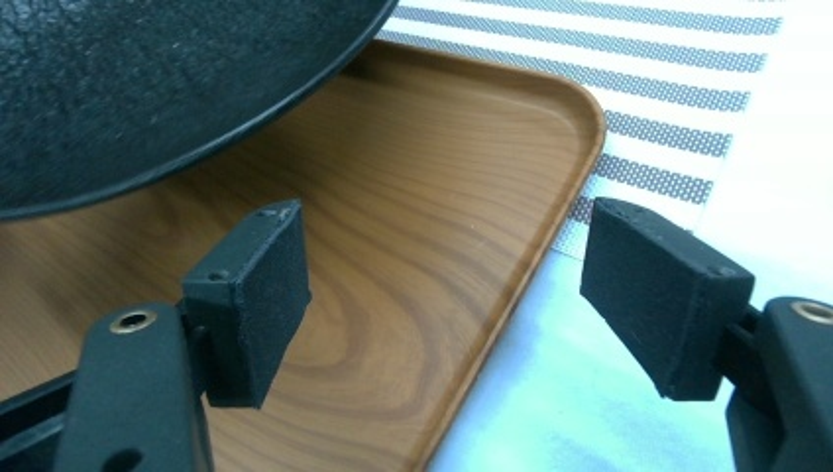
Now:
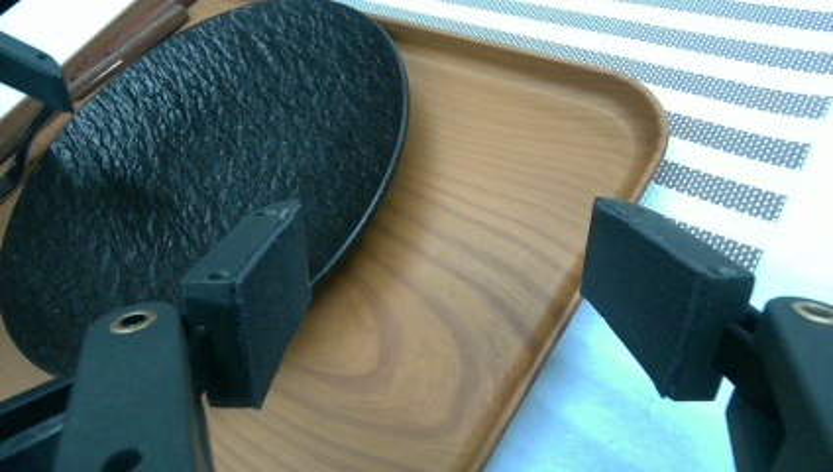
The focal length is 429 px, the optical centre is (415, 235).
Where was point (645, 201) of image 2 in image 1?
[588, 191]
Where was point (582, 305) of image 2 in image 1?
[531, 287]
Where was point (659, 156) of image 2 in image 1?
[597, 150]
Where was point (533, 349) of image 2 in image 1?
[488, 330]
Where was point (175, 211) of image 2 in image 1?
moved
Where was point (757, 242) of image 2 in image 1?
[687, 224]
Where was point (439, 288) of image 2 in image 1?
[402, 280]
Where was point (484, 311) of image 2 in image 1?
[444, 300]
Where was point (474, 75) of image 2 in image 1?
[434, 85]
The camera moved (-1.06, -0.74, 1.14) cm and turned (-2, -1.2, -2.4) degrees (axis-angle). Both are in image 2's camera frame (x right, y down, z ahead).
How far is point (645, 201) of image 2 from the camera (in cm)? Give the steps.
Same point in image 1: (588, 191)
Lens distortion: small
Corrected for the turn = (588, 191) rotated by (2, 1.2, 2.4) degrees = (601, 183)
Shift in x = 601 - 645 = -44 px
Pixels from centre = 601 - 415 = 186 px
Depth = (focal length * move right - pixels from centre * move ahead) / shift = (429 * (-1.06) - 186 * 1.14) / (-44) = (-454.74 - 212.04) / (-44) = -666.78 / (-44) = 15.2 cm
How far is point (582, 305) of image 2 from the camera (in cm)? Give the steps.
Same point in image 1: (531, 287)
Lens distortion: small
Corrected for the turn = (531, 287) rotated by (2, 1.2, 2.4) degrees = (538, 277)
Shift in x = 538 - 582 = -44 px
Pixels from centre = 538 - 415 = 123 px
Depth = (focal length * move right - pixels from centre * move ahead) / shift = (429 * (-1.06) - 123 * 1.14) / (-44) = (-454.74 - 140.22) / (-44) = -594.96 / (-44) = 13.5 cm
